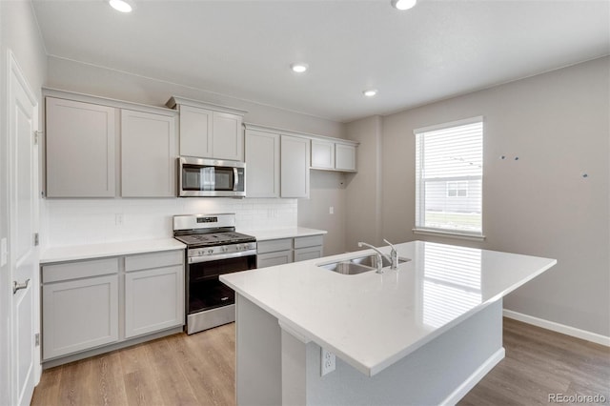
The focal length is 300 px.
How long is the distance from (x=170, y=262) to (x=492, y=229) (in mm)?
3517

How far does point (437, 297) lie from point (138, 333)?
2.55 metres

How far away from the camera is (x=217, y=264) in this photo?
3035 mm

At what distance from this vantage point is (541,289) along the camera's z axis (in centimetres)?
309

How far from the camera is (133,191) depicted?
2.85 metres

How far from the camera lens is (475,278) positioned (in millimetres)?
1751

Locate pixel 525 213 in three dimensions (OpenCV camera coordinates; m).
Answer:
(2.38, 0.11, 3.19)

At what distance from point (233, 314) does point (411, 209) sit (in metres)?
2.76

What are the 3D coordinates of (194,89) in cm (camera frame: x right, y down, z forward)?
(-130, -135, 350)

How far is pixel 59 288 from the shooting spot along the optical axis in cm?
229

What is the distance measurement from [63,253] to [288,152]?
2.62 metres

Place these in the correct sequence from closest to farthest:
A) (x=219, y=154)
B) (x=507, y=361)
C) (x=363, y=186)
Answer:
(x=507, y=361) → (x=219, y=154) → (x=363, y=186)

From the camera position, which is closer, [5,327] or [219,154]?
[5,327]

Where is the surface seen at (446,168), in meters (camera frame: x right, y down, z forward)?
(1.87, -0.46, 3.90)

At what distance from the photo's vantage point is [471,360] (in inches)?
84.2

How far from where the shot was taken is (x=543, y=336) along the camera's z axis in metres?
2.89

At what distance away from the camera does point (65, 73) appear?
9.11ft

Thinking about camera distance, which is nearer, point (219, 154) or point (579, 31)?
point (579, 31)

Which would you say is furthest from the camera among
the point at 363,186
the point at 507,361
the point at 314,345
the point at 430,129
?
the point at 363,186

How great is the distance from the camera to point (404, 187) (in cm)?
434

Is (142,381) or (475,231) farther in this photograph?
(475,231)

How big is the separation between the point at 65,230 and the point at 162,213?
33.5 inches

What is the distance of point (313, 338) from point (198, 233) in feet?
8.92
